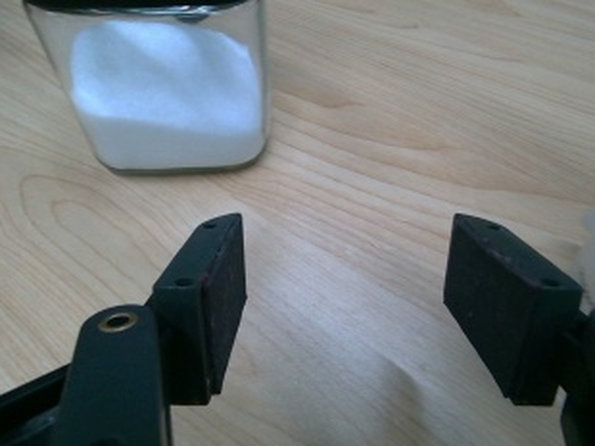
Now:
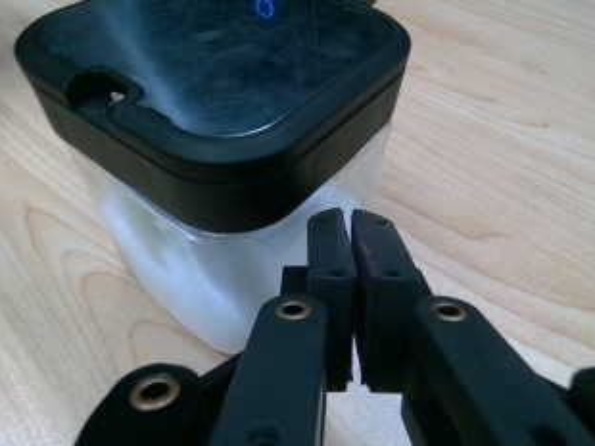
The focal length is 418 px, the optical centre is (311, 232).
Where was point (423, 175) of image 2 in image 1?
[295, 67]
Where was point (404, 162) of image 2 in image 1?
[280, 59]
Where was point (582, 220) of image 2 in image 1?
[430, 90]
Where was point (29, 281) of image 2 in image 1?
out of view
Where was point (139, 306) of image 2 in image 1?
[30, 166]
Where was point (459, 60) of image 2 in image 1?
out of view
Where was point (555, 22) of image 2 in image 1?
out of view
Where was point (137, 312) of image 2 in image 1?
[28, 170]
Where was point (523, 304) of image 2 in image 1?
[363, 148]
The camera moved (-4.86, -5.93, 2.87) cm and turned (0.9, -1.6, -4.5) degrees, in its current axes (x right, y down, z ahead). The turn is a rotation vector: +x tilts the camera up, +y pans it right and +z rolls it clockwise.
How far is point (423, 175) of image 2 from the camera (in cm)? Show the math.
Same point in image 1: (295, 67)
Lens distortion: small
Without the rotation = (295, 67) rotated by (-0.9, 1.6, 4.5) degrees = (319, 74)
Disparity in x = 319 - 423 = -104 px
Pixels from centre = 319 - 311 = 8 px
Depth = (focal length × move right - pixels from centre × move ahead) / disparity = (418 × (-4.86) - 8 × 2.87) / (-104) = (-2031.48 - 22.96) / (-104) = -2054.44 / (-104) = 19.8 cm
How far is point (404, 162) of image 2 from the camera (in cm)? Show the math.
Same point in image 1: (280, 59)
Lens distortion: small
Without the rotation = (280, 59) rotated by (-0.9, 1.6, 4.5) degrees = (305, 65)
Disparity in x = 305 - 404 = -99 px
Pixels from centre = 305 - 311 = -6 px
Depth = (focal length × move right - pixels from centre × move ahead) / disparity = (418 × (-4.86) - (-6) × 2.87) / (-99) = (-2031.48 - (-17.22)) / (-99) = -2014.26 / (-99) = 20.3 cm
